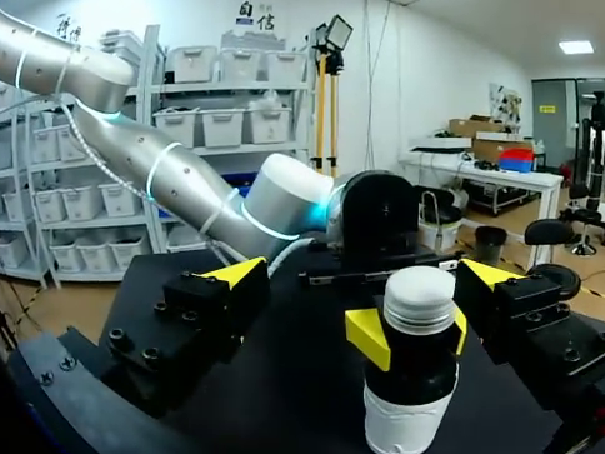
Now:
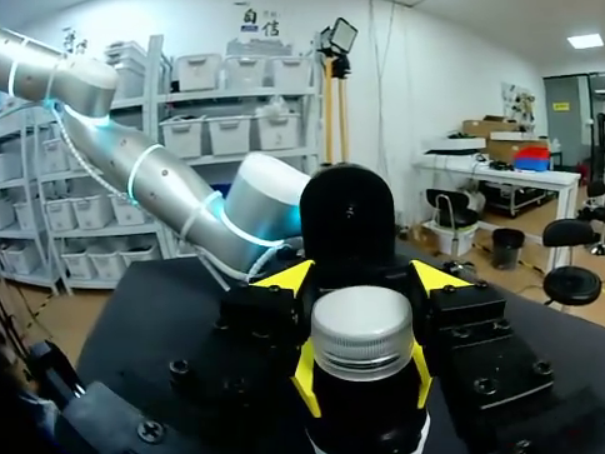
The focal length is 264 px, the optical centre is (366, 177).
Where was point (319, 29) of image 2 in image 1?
[315, 25]
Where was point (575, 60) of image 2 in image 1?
[564, 65]
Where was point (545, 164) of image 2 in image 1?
[529, 165]
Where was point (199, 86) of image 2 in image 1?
[194, 78]
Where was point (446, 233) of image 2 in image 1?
[431, 228]
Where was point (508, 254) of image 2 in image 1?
[490, 251]
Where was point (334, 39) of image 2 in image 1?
[330, 36]
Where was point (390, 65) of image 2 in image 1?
[381, 63]
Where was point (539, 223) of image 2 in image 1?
[521, 222]
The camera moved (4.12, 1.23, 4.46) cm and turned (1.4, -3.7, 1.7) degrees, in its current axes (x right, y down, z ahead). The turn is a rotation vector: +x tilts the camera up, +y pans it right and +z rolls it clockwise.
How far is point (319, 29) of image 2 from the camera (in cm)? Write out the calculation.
Same point in image 1: (315, 25)
Lens distortion: too large to triangulate
Depth by eye ≈ 203.7 cm
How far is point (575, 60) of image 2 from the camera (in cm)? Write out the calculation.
Same point in image 1: (564, 65)
Lens distortion: too large to triangulate
Depth by eye ≈ 323.9 cm
